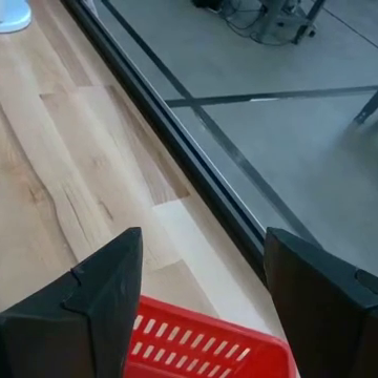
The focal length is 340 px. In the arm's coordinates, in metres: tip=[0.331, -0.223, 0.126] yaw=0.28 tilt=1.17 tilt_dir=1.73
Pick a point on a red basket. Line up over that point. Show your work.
Red basket: pixel (200, 341)
Going straight down, the gripper lands at: (128, 376)
Offset right in the picture: about 0.032 m
Offset up in the picture: about 0.010 m
Picture right, in the arm's axes = (cos(yaw), sin(yaw)) = (cos(0.28), sin(0.28)) = (0.961, 0.276)
Picture up, in the arm's axes = (-sin(yaw), cos(yaw)) = (-0.276, 0.961)
Move = offset right * picture right + offset up * picture up = 0.032 * (0.961, 0.276) + 0.010 * (-0.276, 0.961) = (0.028, 0.018) m
Target = tip + move = (0.331, -0.223) + (0.028, 0.018) = (0.359, -0.205) m
Distance to move = sqrt(0.028^2 + 0.018^2) = 0.033 m
Lined up before moving (within 0.02 m)? 0.033 >= 0.02, so no
